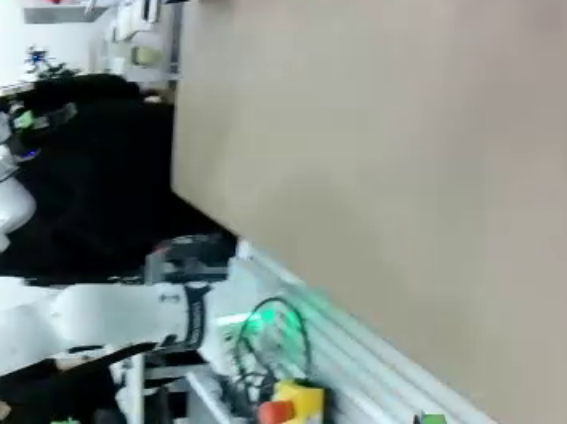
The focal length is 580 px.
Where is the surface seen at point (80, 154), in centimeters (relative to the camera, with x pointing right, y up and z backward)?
(-43.0, 12.9, -118.8)

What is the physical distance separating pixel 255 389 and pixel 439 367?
68.1cm

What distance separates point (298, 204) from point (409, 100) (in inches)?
8.67

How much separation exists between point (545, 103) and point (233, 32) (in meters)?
0.62

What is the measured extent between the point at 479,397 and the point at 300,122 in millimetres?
381

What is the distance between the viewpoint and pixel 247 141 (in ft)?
2.67

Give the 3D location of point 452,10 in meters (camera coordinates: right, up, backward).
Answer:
(0.133, 0.159, -0.425)

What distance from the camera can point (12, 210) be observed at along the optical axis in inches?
43.26

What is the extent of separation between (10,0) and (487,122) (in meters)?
4.29

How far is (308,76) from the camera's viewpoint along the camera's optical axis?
644 mm

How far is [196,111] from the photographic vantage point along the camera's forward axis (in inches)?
41.81

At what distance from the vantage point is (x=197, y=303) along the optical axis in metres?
1.03

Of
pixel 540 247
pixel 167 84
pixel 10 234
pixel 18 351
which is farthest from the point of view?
pixel 167 84

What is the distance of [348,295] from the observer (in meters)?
0.56

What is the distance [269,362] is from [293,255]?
429 millimetres

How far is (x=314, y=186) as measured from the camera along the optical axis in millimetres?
623

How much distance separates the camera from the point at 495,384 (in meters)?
0.37

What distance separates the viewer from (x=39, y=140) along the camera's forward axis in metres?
1.16

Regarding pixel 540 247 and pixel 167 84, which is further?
pixel 167 84

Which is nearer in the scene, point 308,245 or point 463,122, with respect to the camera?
point 463,122

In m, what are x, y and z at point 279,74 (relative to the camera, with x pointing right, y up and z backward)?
(-0.003, 0.172, -0.713)

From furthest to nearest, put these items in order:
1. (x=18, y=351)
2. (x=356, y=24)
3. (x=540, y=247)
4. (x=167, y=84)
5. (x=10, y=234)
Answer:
(x=167, y=84) → (x=10, y=234) → (x=18, y=351) → (x=356, y=24) → (x=540, y=247)

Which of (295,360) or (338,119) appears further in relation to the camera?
(295,360)
